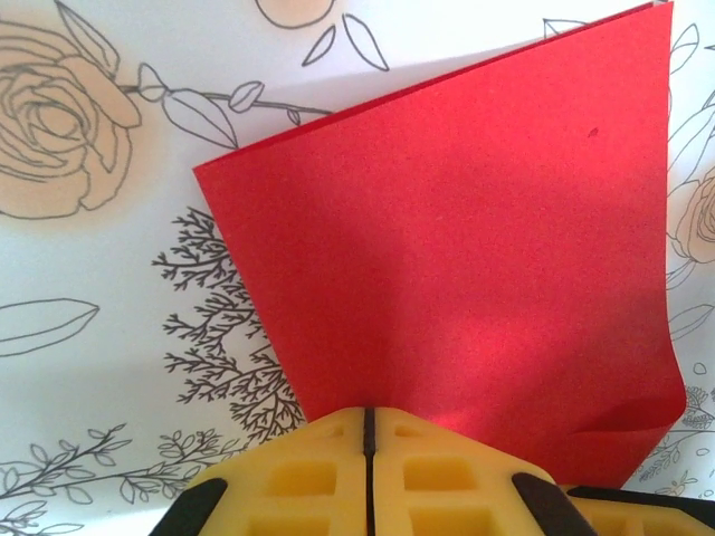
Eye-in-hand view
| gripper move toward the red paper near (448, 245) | Right: 15 mm, up: 38 mm and forward: 10 mm. |
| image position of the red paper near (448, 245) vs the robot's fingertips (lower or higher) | Higher. |
